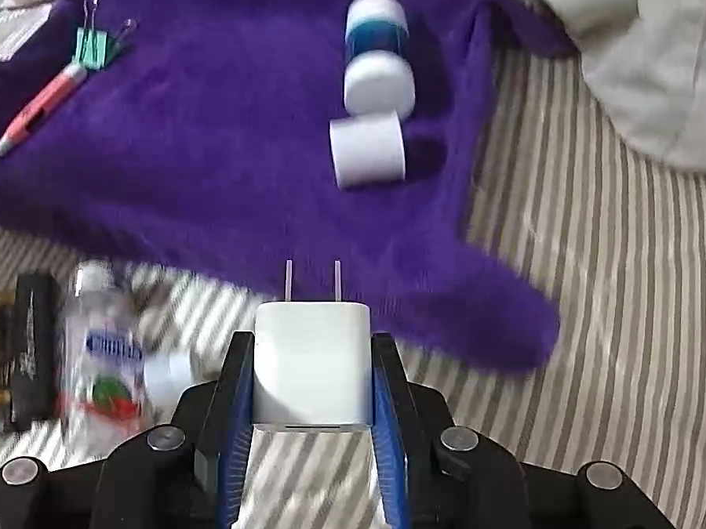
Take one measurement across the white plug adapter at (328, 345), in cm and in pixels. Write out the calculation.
Actual span ≈ 2.6 cm
Endpoints: (254, 345), (369, 346)
Apparent span = sqrt((369 - 254)^2 + (346 - 345)^2) = 115 px
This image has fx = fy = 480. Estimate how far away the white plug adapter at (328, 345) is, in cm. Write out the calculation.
Depth = focal length * actual span / apparent span = 480 * 2.6 / 115 = 10.9 cm
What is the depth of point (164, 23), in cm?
33.5
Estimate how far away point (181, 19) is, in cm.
33.2
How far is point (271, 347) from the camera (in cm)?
10.5
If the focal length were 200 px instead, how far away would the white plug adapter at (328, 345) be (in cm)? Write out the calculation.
Depth = focal length * actual span / apparent span = 200 * 2.6 / 115 = 4.5 cm
